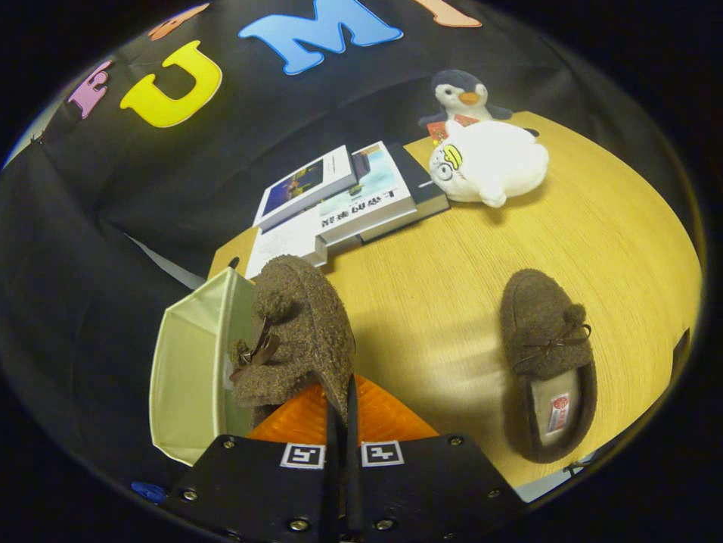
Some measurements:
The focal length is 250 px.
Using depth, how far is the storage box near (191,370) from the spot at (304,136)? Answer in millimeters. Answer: Approximately 672 millimetres
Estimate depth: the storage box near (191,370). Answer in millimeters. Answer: Approximately 292 millimetres
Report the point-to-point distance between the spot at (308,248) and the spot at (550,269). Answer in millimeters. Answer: Approximately 351 millimetres
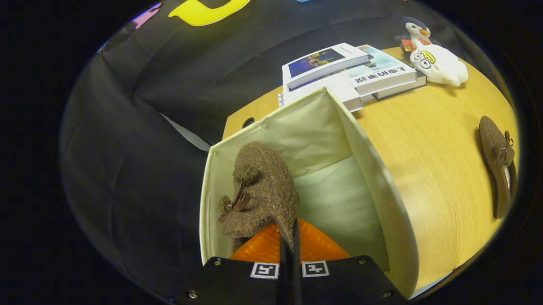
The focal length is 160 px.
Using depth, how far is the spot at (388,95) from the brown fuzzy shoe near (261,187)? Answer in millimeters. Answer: Approximately 344 millimetres
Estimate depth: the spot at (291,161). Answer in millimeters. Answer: Approximately 261 millimetres
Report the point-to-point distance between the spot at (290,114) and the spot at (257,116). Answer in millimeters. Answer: Approximately 398 millimetres
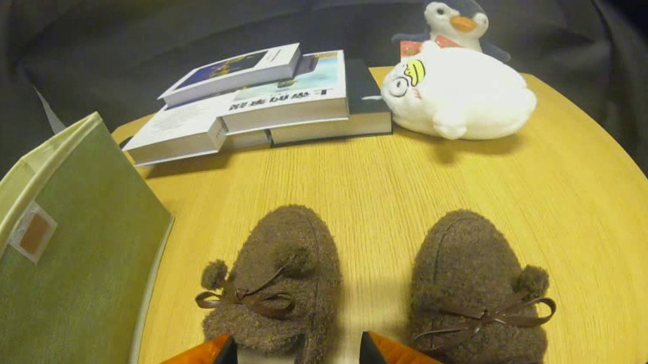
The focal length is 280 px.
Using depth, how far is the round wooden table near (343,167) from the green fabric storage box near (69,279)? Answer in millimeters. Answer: Approximately 299 millimetres
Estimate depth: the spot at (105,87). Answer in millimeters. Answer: Approximately 606 millimetres
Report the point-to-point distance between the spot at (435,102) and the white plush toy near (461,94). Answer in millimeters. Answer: Approximately 33 millimetres
